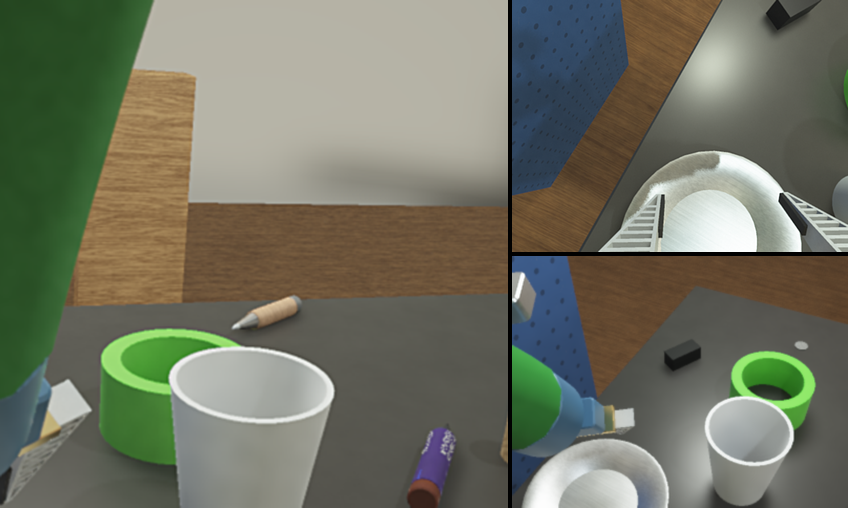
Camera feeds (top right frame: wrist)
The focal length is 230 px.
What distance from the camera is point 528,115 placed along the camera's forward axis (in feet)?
1.90

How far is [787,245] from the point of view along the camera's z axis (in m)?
0.19

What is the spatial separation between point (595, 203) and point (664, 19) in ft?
3.33

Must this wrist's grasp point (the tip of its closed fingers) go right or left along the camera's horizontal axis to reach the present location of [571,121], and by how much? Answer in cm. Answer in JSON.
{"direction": "left", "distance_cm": 43.4}

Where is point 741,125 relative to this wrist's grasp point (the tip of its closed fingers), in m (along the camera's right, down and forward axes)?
(0.033, -0.043, 0.079)

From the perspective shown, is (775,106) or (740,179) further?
(775,106)

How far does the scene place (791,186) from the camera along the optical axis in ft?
0.70

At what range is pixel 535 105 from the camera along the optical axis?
57.9 cm

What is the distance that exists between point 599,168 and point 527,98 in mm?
593

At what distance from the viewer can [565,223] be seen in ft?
3.28

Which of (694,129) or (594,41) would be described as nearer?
(694,129)

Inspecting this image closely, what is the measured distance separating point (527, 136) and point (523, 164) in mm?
115

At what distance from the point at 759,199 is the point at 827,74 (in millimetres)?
156

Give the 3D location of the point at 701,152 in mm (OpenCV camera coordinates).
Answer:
(18, 22, 187)

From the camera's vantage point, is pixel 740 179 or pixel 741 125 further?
pixel 741 125

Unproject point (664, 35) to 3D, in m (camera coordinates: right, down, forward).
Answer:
(-0.082, -0.492, 1.237)

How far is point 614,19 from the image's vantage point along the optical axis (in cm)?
75.3

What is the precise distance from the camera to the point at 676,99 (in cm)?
20.9

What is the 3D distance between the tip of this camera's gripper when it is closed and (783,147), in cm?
11.3

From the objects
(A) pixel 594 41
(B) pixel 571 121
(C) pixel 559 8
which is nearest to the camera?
(C) pixel 559 8

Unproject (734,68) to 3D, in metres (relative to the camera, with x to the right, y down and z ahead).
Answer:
(0.055, -0.057, 0.225)

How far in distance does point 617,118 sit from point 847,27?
997 millimetres

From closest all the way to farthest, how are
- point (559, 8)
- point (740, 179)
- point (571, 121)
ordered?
point (740, 179)
point (559, 8)
point (571, 121)

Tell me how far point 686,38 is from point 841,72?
110.5cm

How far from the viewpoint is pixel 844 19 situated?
25.9 centimetres

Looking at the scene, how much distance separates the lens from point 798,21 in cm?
24.8
